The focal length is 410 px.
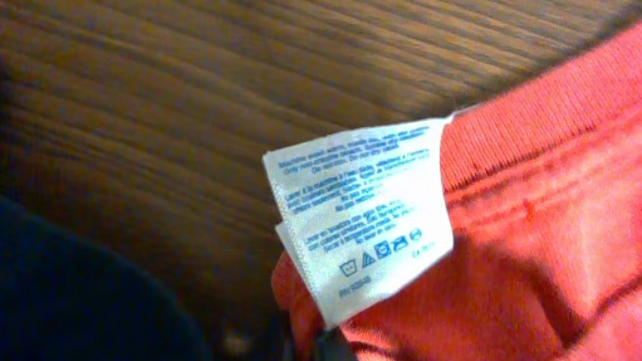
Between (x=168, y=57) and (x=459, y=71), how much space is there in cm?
6.9

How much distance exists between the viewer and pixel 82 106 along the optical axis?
0.100 metres

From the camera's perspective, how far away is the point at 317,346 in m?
0.074

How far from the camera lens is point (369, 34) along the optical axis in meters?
0.096

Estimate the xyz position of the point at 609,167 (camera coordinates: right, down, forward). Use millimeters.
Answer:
(65, -3, 93)

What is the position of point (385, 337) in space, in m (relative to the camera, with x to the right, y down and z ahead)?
(0.015, 0.037, 0.097)

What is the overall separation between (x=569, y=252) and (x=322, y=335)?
6.0 centimetres

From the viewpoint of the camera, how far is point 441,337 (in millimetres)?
97

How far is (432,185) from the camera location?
0.311 ft

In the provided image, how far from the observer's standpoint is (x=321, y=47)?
0.097 m

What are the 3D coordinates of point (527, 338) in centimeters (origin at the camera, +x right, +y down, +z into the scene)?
(4.8, 3.7, 9.6)

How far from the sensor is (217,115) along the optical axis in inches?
3.88

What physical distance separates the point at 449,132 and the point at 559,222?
0.105 ft

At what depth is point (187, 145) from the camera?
9.9 cm

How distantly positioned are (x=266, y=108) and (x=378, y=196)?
0.034m

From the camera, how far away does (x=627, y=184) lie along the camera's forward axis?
94mm

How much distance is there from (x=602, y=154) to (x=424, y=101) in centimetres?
4.1

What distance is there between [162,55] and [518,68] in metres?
0.084
